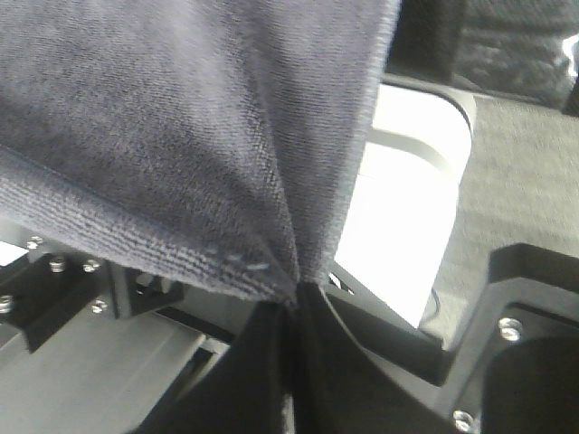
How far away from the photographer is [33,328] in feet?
0.892

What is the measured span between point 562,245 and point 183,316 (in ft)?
2.976

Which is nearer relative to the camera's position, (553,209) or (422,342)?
(422,342)

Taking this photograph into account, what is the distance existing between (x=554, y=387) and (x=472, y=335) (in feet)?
0.126

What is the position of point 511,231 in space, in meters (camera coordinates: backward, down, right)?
(-1.015, 0.068, 0.494)

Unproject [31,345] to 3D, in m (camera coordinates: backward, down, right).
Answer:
(-0.270, 0.085, -0.153)

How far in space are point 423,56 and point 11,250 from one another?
0.397 meters

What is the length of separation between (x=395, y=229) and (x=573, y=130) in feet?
2.081

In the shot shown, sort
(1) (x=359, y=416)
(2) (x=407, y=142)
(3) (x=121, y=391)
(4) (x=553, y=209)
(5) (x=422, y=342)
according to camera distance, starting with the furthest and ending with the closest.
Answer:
(4) (x=553, y=209) > (2) (x=407, y=142) > (3) (x=121, y=391) > (5) (x=422, y=342) > (1) (x=359, y=416)

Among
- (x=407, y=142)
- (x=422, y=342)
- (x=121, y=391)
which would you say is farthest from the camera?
(x=407, y=142)

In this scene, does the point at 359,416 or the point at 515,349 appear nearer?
the point at 359,416

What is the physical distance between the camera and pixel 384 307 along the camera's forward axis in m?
0.302

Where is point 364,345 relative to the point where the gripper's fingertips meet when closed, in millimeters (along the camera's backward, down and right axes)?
(-147, 54, 44)

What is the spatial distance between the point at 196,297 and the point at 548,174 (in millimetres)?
834

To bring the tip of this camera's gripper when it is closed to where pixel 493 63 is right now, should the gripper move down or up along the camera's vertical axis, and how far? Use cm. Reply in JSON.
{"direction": "up", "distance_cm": 8.6}

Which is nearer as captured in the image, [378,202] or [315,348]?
[315,348]

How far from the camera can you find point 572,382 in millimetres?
179

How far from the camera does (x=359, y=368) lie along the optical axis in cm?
7.9

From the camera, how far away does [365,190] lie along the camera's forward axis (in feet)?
1.428

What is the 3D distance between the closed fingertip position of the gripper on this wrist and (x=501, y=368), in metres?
0.116

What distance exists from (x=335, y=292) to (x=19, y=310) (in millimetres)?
198

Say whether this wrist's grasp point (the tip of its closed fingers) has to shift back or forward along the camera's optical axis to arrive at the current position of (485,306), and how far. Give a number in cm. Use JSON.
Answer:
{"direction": "forward", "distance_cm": 7.9}

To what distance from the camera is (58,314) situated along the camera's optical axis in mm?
288

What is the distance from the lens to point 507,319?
0.654ft

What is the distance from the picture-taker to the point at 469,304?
206mm

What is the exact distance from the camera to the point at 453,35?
183 millimetres

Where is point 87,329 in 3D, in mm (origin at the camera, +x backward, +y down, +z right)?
(-360, 101, -160)
